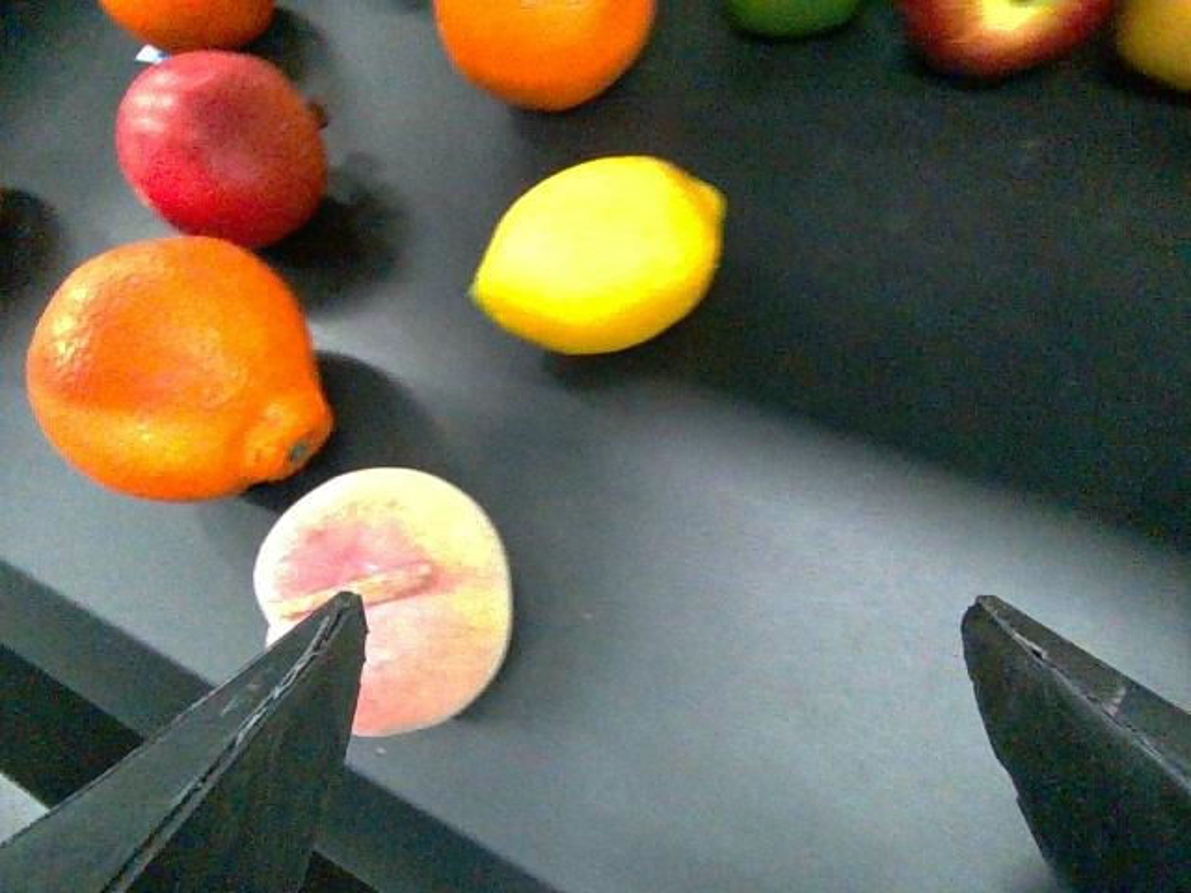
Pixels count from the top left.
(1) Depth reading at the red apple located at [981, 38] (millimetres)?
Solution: 274
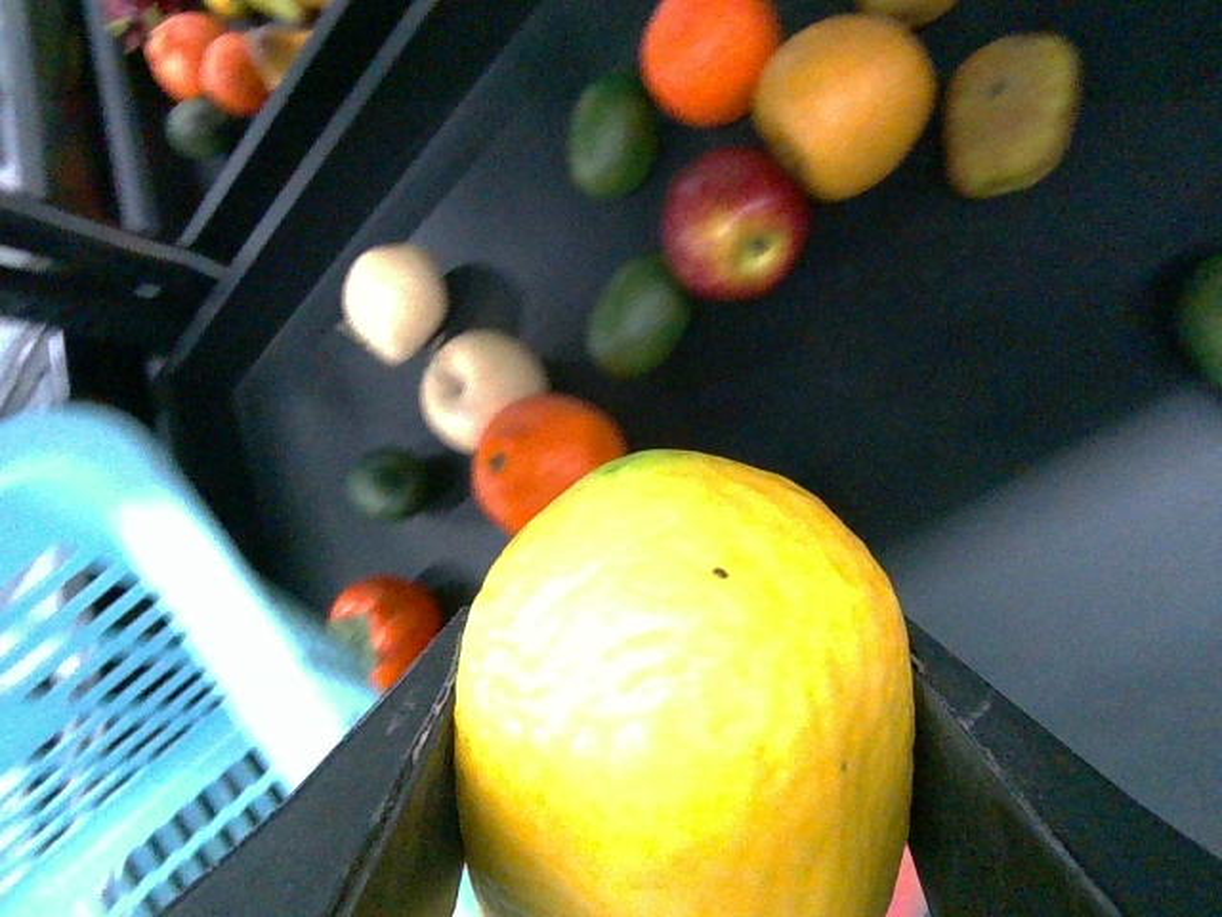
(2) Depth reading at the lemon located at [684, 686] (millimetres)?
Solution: 68
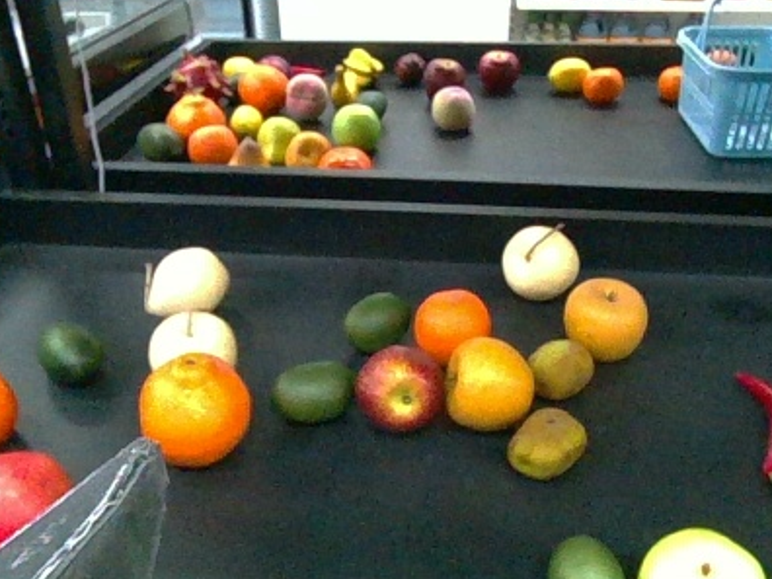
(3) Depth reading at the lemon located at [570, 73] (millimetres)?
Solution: 1791
